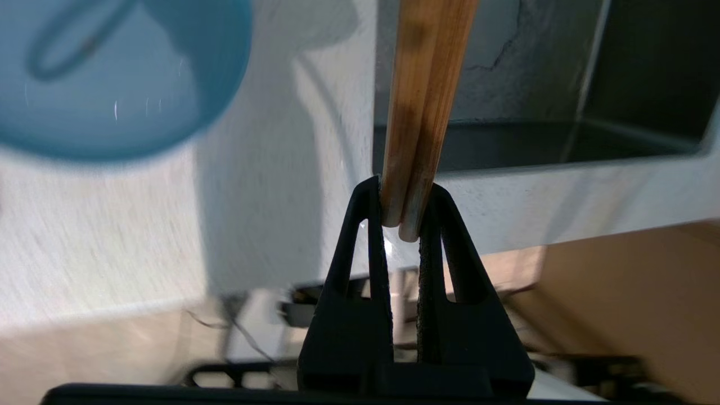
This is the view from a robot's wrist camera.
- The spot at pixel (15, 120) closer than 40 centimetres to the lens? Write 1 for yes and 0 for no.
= 1
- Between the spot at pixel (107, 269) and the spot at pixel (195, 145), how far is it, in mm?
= 127
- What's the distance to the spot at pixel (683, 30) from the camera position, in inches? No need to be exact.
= 20
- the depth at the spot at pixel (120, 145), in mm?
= 249
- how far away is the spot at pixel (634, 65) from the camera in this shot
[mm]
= 582
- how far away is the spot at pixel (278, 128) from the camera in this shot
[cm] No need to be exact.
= 30
